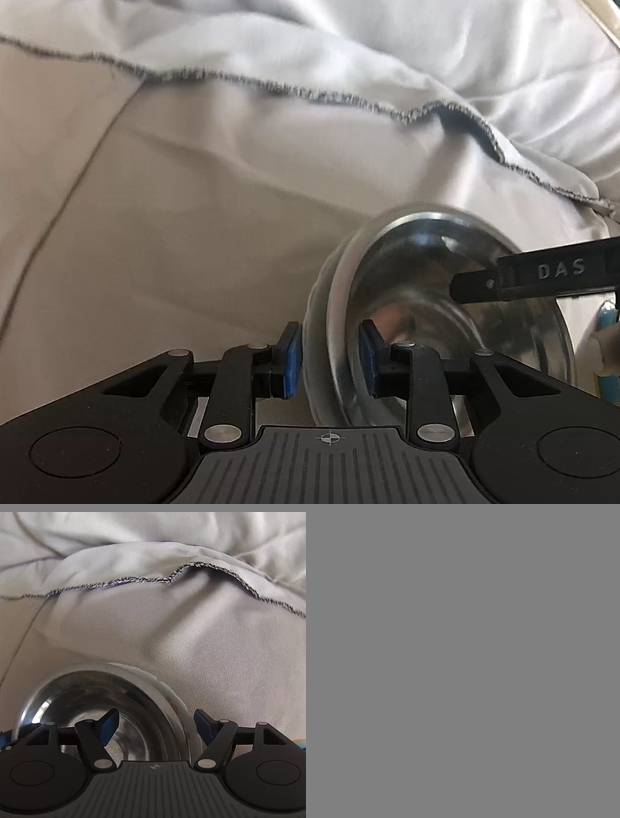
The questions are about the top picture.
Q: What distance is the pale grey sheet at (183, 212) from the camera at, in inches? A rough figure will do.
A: 9
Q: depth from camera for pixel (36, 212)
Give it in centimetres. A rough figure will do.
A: 19
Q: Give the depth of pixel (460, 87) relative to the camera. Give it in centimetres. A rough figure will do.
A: 43
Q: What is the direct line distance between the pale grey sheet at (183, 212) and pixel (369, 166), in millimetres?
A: 161
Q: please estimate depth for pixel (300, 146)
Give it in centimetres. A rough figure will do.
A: 29
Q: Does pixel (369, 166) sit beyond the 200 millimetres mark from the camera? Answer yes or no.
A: Yes
